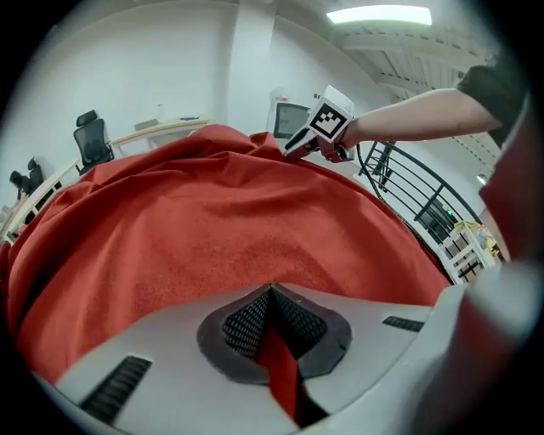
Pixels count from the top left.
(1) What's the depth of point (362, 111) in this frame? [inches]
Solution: 99.5 inches.
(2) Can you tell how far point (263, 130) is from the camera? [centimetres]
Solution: It's roughly 211.2 centimetres from the lens.
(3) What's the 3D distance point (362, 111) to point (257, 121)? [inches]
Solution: About 123.2 inches.
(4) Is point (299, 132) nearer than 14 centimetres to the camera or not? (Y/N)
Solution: N.
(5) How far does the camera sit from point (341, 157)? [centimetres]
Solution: Roughly 27.3 centimetres from the viewpoint.
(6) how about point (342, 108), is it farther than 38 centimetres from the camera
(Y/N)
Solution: N.
